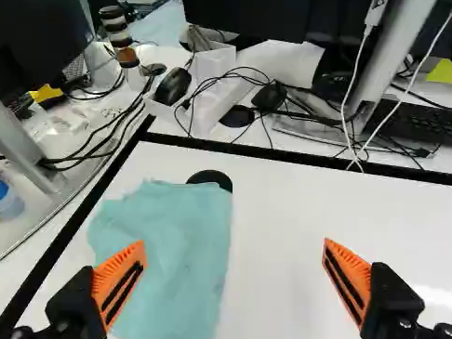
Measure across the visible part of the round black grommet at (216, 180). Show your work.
Physical size ≈ 7.5 cm
Endpoints: (192, 175), (231, 183)
Apparent size = √((231 - 192)² + (183 - 175)²) = 40 px
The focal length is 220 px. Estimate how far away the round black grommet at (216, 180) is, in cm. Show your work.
Depth = focal length × physical size / apparent size = 220 × 7.5 / 40 = 41.2 cm
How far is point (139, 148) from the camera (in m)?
0.457
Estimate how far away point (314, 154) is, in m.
0.443
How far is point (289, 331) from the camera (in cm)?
27.0
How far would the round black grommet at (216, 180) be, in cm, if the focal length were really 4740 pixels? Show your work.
Depth = focal length × physical size / apparent size = 4740 × 7.5 / 40 = 888.8 cm
